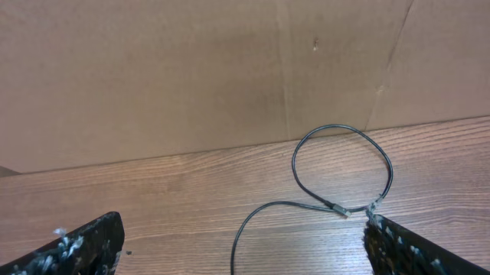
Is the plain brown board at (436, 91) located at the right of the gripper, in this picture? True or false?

true

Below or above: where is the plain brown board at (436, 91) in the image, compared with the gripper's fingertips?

above

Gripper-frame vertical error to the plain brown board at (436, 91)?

down 0.031 m

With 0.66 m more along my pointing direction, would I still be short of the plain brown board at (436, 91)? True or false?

false

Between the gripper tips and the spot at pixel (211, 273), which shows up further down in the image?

the spot at pixel (211, 273)

